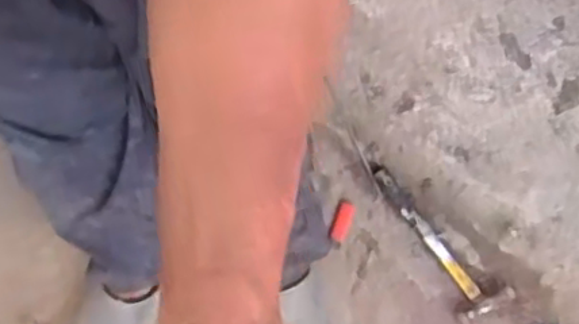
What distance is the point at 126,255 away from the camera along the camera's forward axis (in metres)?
1.159

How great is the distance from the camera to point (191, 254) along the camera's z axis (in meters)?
0.331

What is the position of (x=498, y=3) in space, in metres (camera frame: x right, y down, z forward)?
(0.359, -0.273, 1.360)

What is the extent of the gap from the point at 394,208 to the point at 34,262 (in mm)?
587

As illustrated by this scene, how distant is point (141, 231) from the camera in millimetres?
1134

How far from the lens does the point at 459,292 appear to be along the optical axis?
47.81 inches

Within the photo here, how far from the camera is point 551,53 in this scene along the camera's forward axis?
1318mm

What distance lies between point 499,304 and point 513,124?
11.80 inches

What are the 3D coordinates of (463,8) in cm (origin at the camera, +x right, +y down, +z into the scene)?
(30.4, -26.9, 138.6)

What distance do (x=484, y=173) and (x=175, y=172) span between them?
99.6cm

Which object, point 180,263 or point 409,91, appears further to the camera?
point 409,91

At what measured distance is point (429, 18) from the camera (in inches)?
55.89

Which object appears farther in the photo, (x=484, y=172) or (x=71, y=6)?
(x=484, y=172)

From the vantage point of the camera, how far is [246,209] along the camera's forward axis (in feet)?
1.069

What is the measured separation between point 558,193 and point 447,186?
0.173 meters

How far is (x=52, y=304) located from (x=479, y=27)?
837 millimetres

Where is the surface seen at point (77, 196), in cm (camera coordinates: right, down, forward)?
(-28.2, 4.6, 107.4)

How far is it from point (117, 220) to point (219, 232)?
2.671ft

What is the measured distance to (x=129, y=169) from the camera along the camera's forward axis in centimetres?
101.0

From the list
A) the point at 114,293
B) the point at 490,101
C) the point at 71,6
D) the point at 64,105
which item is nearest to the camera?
the point at 71,6

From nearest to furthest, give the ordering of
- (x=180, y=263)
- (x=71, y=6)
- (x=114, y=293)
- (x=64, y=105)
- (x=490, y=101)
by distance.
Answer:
1. (x=180, y=263)
2. (x=71, y=6)
3. (x=64, y=105)
4. (x=114, y=293)
5. (x=490, y=101)

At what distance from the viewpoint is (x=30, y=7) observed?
2.261 ft

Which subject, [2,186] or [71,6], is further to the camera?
[2,186]
